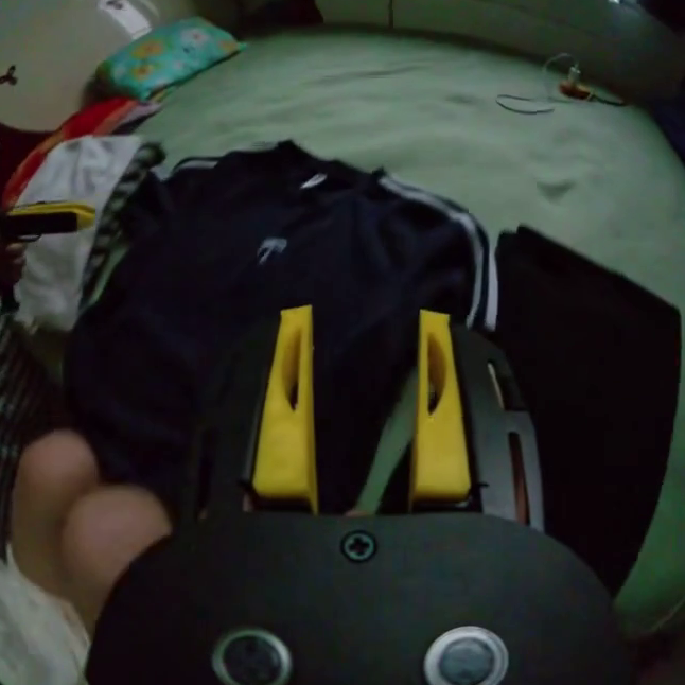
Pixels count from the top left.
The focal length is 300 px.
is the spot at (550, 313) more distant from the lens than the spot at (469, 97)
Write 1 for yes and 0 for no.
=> 0
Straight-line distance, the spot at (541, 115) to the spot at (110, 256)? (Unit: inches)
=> 41.7 inches
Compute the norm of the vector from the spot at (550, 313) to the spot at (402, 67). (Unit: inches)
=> 36.5 inches
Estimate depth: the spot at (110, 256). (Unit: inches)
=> 18.4 inches
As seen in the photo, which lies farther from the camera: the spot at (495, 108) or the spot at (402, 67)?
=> the spot at (402, 67)
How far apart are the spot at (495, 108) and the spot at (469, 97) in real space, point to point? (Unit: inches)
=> 3.3 inches
